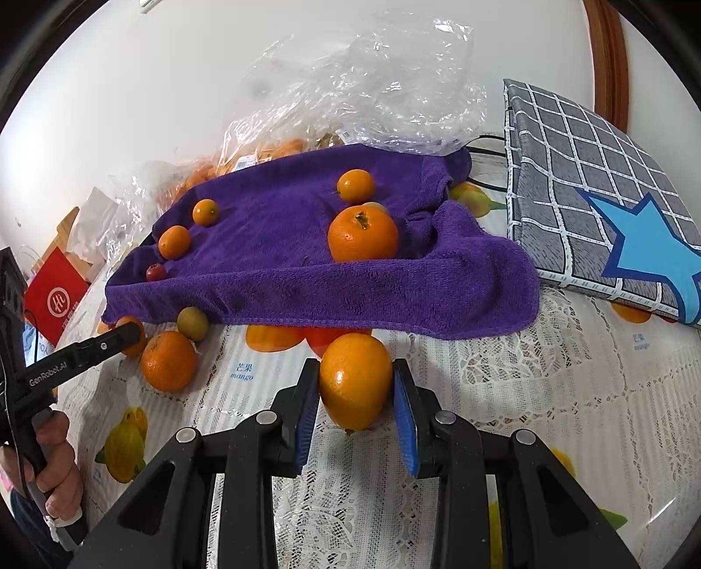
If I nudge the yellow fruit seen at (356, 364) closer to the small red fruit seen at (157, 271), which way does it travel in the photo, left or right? left
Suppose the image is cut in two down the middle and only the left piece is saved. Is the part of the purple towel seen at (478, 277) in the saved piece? no
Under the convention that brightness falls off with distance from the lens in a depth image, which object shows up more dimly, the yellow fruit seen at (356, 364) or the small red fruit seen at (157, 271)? the small red fruit
